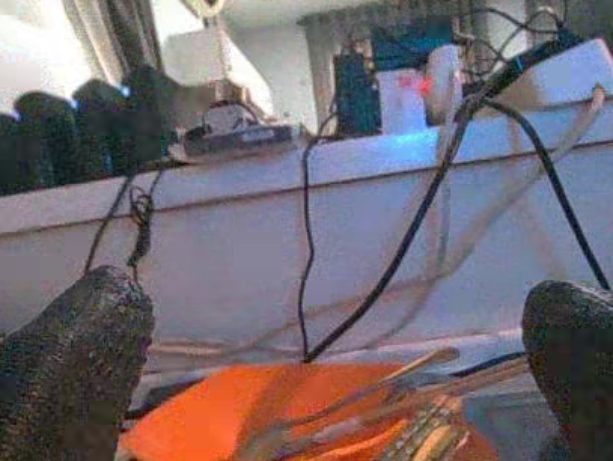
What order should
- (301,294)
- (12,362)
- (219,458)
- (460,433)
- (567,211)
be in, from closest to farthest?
(12,362)
(460,433)
(219,458)
(567,211)
(301,294)

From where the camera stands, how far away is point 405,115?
1.990 feet

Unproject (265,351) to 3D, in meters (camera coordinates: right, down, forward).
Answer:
(-0.038, 0.113, 0.566)

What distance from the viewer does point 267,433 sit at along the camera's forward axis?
421 mm

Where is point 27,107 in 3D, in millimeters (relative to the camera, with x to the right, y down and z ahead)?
(-293, -129, 638)

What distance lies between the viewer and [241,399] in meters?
0.465

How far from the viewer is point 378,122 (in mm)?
614

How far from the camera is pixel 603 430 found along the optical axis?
79 millimetres

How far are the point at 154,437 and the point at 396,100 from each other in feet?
1.279

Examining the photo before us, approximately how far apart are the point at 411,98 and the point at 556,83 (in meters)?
0.137

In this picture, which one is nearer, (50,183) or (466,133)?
(466,133)

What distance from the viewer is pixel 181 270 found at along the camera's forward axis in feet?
1.887

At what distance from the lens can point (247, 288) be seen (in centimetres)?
56.9

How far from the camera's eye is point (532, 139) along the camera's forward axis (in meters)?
0.485

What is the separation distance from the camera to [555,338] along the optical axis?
9.3 cm

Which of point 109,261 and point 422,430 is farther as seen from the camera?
point 109,261

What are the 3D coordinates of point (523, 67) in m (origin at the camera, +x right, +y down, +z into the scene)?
(0.187, -0.141, 0.540)

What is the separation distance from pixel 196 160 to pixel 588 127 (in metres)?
0.324

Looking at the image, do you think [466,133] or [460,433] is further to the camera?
[466,133]

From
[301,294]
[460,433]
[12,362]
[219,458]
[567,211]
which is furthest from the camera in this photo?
[301,294]

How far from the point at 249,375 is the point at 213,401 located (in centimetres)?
4.0

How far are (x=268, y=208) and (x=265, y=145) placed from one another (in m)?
0.065

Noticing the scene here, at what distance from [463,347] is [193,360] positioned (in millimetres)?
252
